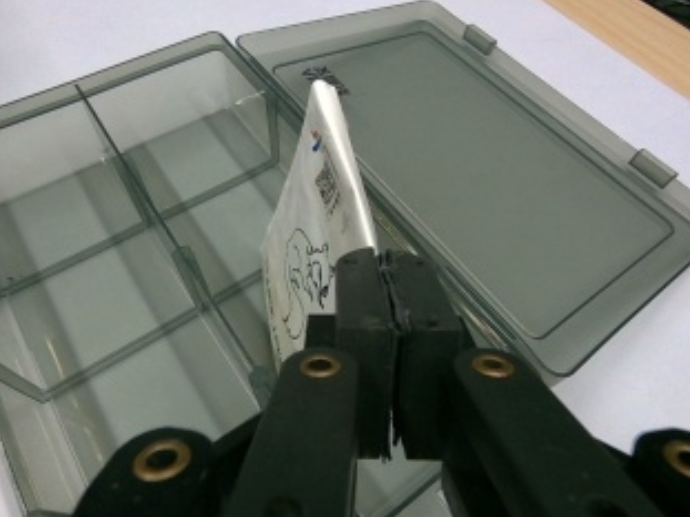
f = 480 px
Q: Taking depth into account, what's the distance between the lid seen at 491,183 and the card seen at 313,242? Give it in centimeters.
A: Approx. 12.3 cm
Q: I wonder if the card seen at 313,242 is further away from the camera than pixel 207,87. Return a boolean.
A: False
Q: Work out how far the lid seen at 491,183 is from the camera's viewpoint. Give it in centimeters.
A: Approx. 22.3 cm
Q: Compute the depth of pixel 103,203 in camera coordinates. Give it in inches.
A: Approx. 8.2 in
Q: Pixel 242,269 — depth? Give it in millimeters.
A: Approx. 196 mm
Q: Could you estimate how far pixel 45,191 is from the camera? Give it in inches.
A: Approx. 8.3 in
